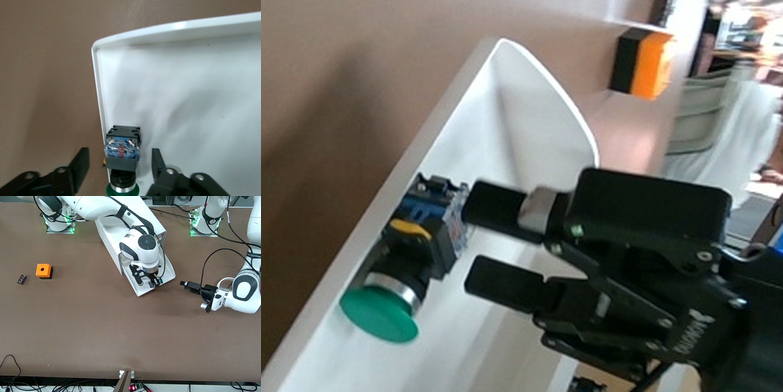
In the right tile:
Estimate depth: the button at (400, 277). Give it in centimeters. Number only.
28.6

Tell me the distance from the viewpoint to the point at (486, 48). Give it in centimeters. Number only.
34.4

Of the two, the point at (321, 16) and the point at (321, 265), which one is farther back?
point at (321, 265)

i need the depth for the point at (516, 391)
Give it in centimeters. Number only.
44.7

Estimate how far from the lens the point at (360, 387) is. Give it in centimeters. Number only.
33.7

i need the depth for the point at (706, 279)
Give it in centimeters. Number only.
29.1

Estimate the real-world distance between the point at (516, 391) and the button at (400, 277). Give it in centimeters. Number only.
19.6

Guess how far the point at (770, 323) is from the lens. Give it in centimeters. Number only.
28.9

